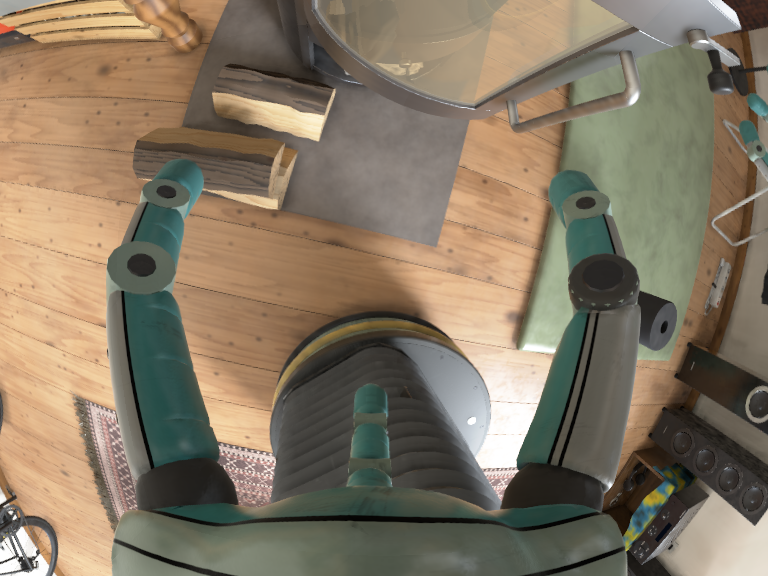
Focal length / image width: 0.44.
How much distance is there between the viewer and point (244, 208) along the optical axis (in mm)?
804

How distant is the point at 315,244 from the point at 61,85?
1020 millimetres

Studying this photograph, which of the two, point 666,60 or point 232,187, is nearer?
point 232,187

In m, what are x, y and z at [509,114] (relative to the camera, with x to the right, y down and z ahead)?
(0.167, -0.231, 0.392)

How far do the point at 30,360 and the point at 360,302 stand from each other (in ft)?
4.220

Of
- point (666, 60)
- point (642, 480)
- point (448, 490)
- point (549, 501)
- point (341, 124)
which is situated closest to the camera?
point (549, 501)

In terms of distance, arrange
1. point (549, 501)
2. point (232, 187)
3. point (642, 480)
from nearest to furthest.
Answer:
point (549, 501), point (232, 187), point (642, 480)

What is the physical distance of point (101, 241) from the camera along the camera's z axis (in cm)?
74.1

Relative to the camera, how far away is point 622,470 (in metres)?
1.415

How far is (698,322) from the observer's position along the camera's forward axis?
4.125 ft

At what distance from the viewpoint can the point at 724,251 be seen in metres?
1.194

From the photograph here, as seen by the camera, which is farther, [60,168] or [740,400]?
[740,400]

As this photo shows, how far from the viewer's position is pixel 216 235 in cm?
80.7

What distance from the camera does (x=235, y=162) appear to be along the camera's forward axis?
23.25 inches

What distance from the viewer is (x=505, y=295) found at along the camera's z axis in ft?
3.243

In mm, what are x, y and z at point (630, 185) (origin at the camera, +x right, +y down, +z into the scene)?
(864, -359, 940)

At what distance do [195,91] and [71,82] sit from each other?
491mm

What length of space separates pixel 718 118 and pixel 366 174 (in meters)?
1.898

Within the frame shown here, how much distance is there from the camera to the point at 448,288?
950 mm

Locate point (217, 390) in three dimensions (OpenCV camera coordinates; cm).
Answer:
(-50.0, 30.8, 90.9)

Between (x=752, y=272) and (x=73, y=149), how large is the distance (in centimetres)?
306.8

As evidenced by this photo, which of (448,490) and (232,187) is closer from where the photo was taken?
(448,490)

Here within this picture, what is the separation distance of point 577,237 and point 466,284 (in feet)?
2.930
